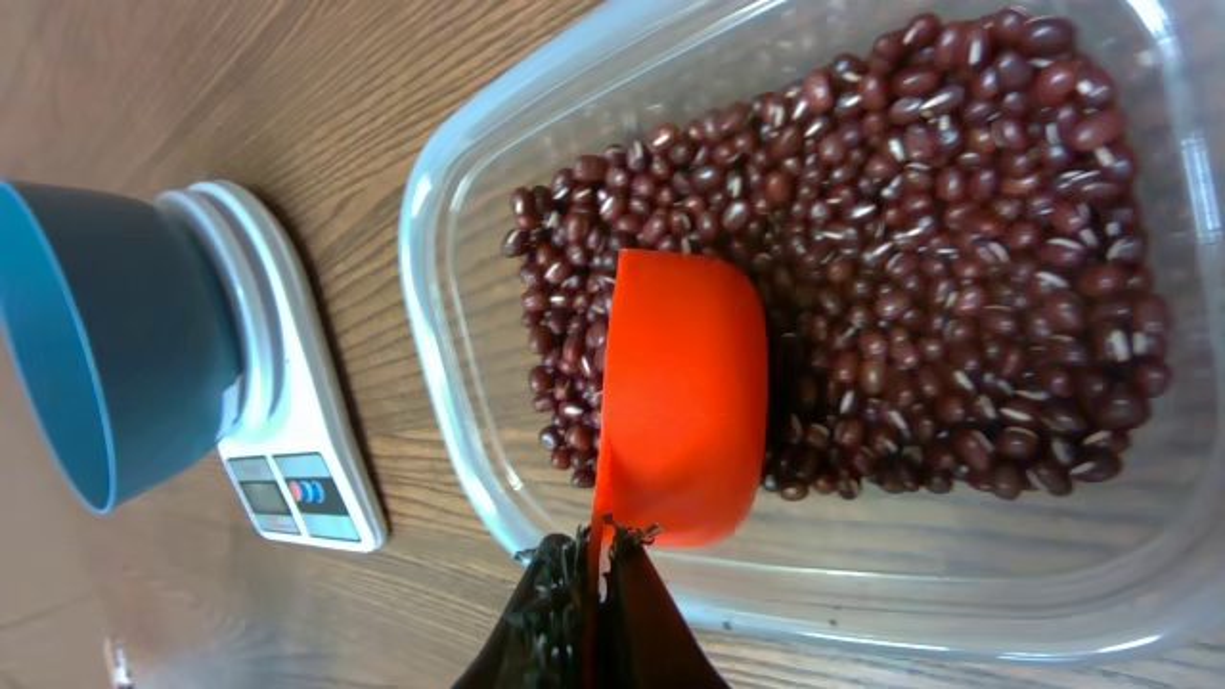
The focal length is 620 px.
How far does the orange scoop at (682, 422) extend at its longest?
a. 6cm b. 4cm c. 2cm d. 3cm
Answer:
a
What's the minimum gripper opening that fits around the orange scoop at (682, 422)?
a. 7cm b. 3cm
Answer:
b
The white scale at (291, 452) and the orange scoop at (682, 422): distance?
a. 31cm b. 10cm c. 17cm d. 55cm
Answer:
a
How do the orange scoop at (682, 422) and the blue bowl at (111, 297) compare, which is closer to the camera?
a. the orange scoop b. the blue bowl
Answer:
a
